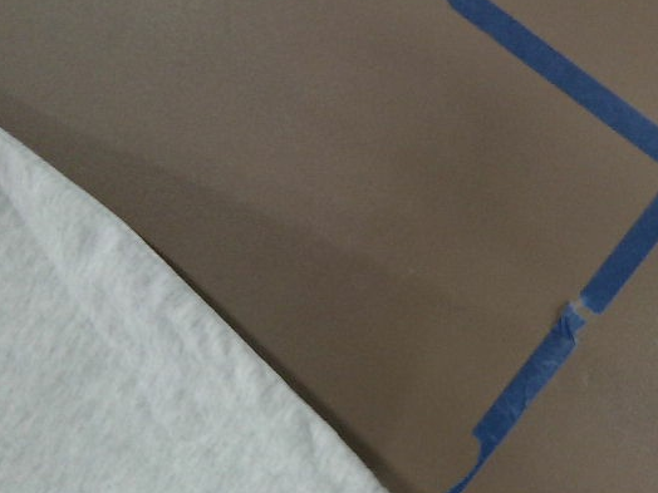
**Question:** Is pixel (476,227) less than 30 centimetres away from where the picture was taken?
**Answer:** yes

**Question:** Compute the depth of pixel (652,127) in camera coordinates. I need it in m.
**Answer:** The depth is 0.198 metres.

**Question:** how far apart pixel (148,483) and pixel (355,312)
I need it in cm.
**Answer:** Around 9.6 centimetres.

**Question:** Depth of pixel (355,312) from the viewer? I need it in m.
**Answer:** Around 0.205 metres.

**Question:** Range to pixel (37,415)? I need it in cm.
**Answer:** I'd estimate 21.3 centimetres.

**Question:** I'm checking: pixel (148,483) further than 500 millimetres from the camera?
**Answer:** no

